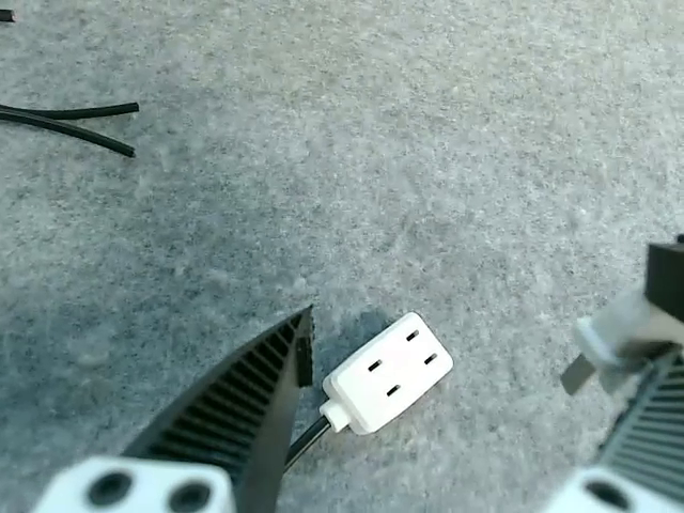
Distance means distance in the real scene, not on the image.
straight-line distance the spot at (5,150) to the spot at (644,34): 42 cm
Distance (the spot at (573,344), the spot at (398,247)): 10 cm
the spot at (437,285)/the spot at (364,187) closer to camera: the spot at (437,285)
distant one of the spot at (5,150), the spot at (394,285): the spot at (5,150)
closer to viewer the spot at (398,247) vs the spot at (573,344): the spot at (573,344)
